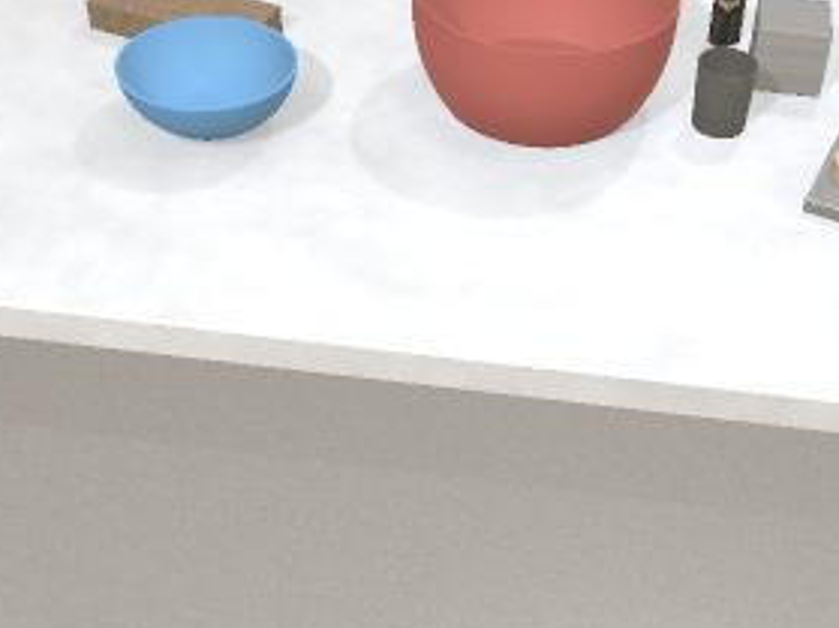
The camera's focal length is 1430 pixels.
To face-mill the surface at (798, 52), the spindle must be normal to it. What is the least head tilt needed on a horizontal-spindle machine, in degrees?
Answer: 0°
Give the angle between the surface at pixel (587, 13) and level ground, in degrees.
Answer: 69°
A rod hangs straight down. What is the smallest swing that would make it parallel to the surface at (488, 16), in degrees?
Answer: 24°
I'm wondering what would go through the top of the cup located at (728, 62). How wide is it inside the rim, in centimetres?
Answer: 4.4 cm
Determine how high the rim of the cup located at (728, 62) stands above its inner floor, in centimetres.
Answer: 5.0 cm
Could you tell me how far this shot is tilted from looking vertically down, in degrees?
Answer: 49°
